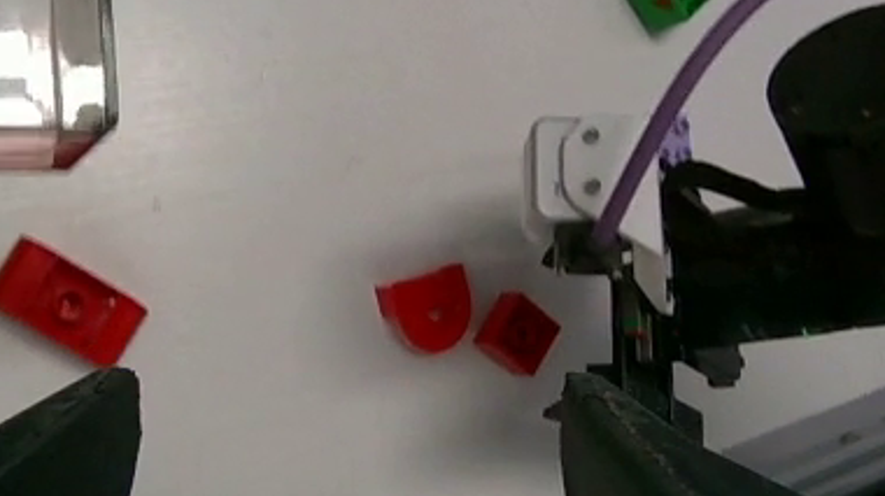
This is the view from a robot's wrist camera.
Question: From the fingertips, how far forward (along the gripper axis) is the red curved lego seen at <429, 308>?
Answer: about 200 mm

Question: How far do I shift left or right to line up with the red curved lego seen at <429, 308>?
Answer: right 29 mm

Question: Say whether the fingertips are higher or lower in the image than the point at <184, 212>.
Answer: lower

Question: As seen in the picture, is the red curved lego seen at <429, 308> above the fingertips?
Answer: yes

